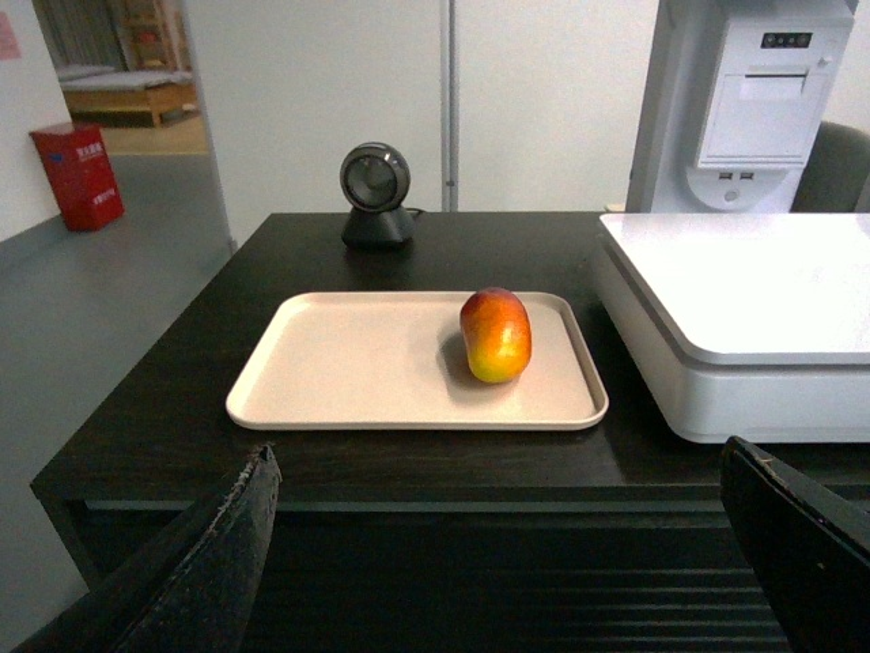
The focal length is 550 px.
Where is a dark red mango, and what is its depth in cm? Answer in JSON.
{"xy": [496, 336], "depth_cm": 44.9}
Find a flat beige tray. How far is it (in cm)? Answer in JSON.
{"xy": [369, 367], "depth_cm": 49.5}
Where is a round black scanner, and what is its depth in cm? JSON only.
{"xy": [374, 193], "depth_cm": 72.7}
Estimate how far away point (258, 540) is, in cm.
9.3
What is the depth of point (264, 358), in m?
0.505
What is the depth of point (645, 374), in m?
0.436
